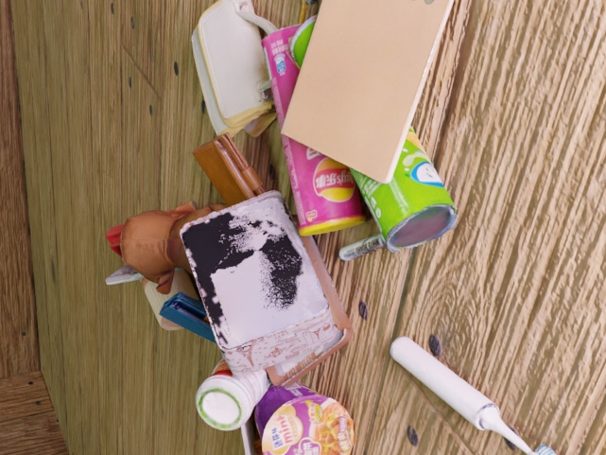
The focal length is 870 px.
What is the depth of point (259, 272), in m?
0.94
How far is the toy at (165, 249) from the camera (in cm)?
125.9
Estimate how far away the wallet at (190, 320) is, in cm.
128.1
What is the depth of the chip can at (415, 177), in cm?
79.9
